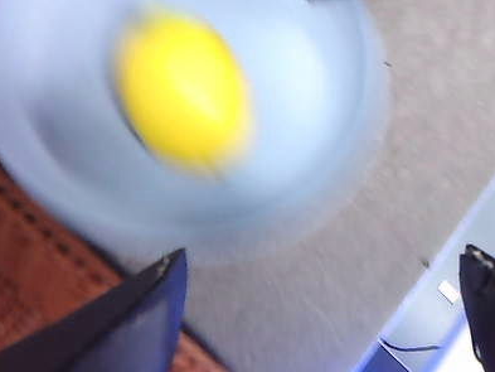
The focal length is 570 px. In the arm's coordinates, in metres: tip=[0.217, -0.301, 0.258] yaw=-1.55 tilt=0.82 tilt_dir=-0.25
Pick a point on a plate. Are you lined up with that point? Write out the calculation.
Plate: pixel (292, 88)
Going straight down, the gripper lands at: (217, 357)
Error right in the image: about 0.022 m
Error up in the image: about 0.135 m
Image right, in the arm's axes = (cos(yaw), sin(yaw)) = (cos(-1.55), sin(-1.55)) = (0.021, -1.000)
Image up, in the arm's axes = (-sin(yaw), cos(yaw)) = (1.000, 0.021)
Move = error right * image right + error up * image up = 0.022 * (0.021, -1.000) + 0.135 * (1.000, 0.021) = (0.135, -0.019) m
New position = tip + move = (0.217, -0.301) + (0.135, -0.019) = (0.352, -0.320) m
Distance to move = sqrt(0.135^2 + (-0.019)^2) = 0.136 m
Lined up (within 0.02 m)? 0.136 >= 0.02, so no
